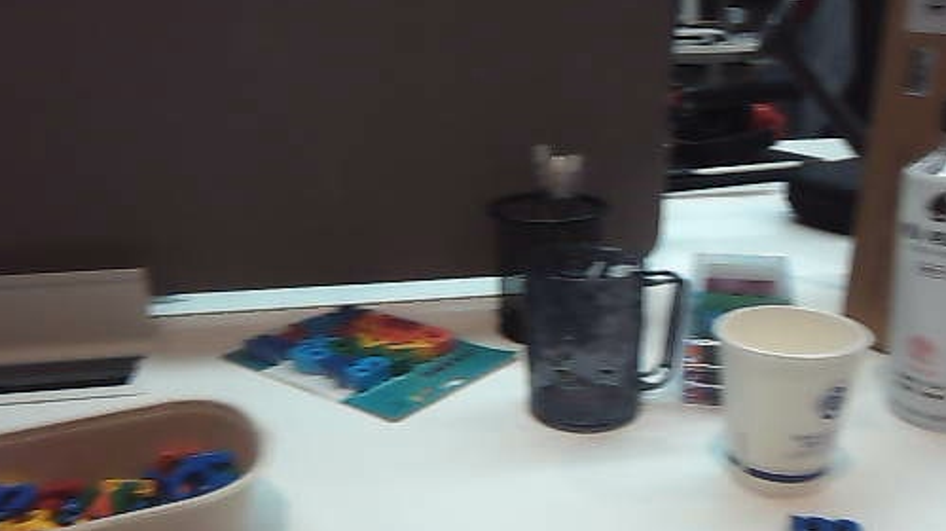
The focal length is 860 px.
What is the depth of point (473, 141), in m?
0.69
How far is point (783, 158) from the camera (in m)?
1.22
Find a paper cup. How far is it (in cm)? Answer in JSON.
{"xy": [789, 359], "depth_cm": 41.3}
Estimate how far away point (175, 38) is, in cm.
61.7
